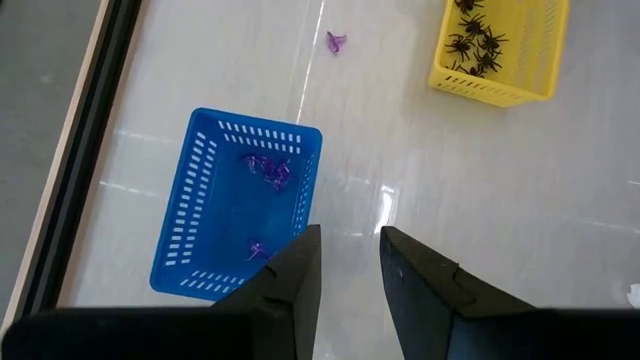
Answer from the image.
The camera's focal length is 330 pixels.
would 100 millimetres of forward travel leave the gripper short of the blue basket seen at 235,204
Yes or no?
yes
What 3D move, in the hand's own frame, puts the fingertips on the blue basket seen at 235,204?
left 96 millimetres, down 72 millimetres, forward 193 millimetres
